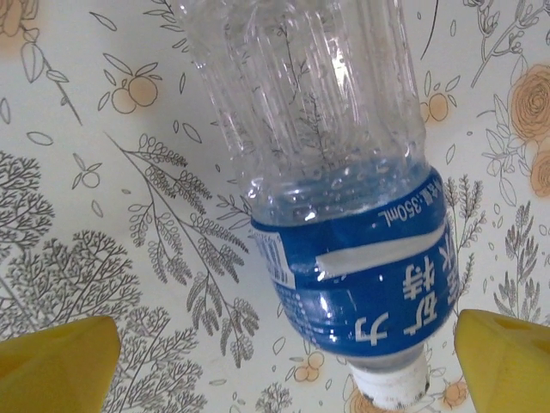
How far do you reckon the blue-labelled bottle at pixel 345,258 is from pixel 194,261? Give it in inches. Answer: 2.8 inches
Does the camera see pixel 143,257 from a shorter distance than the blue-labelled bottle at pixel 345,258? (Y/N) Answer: N
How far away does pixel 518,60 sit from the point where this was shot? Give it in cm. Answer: 16.9 centimeters
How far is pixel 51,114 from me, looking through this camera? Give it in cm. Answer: 11.3 centimeters
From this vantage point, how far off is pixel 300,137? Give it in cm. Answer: 14.1 centimeters
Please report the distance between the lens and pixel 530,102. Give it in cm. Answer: 17.7 centimeters
